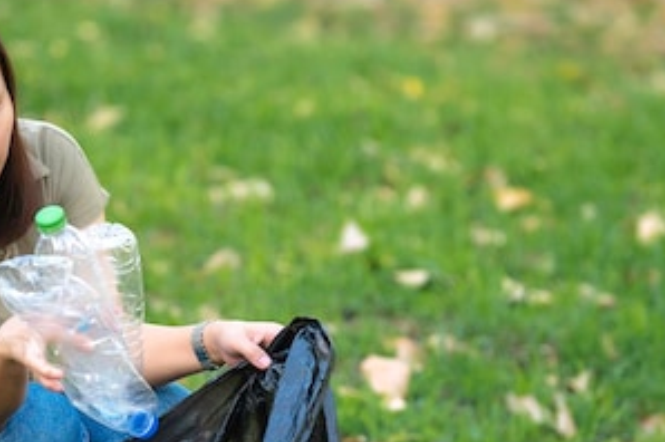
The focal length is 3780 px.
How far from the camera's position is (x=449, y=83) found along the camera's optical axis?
1474 cm

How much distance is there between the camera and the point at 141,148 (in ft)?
41.4

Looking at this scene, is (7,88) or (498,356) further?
(498,356)

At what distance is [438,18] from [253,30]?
4.17ft

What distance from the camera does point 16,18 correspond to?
51.4 ft

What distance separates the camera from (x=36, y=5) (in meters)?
16.3

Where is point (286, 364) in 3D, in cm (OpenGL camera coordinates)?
(-7, -23, -595)

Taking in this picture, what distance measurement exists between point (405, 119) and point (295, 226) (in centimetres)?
216

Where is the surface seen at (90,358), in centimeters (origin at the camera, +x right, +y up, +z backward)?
(-38, -21, -587)

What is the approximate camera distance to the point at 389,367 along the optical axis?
947 cm

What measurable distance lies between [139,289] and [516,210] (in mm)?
5882

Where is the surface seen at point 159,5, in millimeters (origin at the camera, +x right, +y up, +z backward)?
(-778, 969, -17020)

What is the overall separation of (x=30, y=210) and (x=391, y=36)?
10430 mm

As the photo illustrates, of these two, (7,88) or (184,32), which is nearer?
(7,88)

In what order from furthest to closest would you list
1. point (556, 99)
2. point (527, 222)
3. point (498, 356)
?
point (556, 99) → point (527, 222) → point (498, 356)

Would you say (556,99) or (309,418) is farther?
(556,99)

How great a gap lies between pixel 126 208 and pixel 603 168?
2.05 m

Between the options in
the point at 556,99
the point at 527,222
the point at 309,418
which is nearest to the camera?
the point at 309,418

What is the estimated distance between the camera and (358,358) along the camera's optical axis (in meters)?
9.71

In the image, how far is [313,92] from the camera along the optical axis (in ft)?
46.5

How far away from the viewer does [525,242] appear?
37.7 feet

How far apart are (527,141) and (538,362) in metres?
3.74

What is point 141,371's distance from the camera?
251 inches
